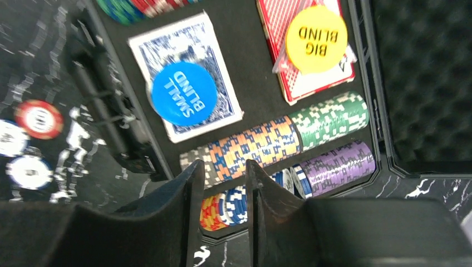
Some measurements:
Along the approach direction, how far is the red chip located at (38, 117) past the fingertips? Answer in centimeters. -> The red chip located at (38, 117) is 9.1 cm ahead.
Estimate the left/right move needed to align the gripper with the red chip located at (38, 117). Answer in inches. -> Something like 7.6 in to the left.
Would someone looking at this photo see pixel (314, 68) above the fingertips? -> Yes.
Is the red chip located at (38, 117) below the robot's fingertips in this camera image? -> No.
